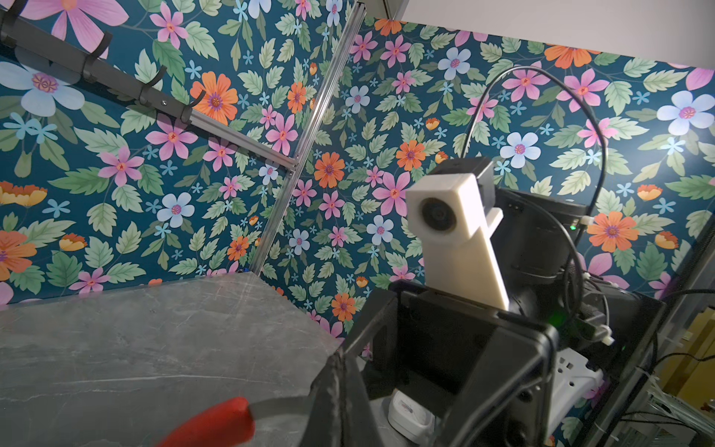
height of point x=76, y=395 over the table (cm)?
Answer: 0.0 centimetres
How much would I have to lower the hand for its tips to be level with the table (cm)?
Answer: 33.9 centimetres
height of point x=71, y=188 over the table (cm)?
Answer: 19.3 centimetres
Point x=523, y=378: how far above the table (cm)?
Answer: 36.0 centimetres
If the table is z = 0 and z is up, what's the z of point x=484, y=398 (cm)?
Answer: 34.9 centimetres
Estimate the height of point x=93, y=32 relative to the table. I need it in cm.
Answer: 43.8 centimetres
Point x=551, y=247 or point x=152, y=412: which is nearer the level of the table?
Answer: point x=152, y=412
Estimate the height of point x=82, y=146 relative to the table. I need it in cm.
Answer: 26.7 centimetres
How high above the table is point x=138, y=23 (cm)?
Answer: 48.6 centimetres
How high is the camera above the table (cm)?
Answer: 39.7 centimetres
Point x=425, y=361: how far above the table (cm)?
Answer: 32.3 centimetres
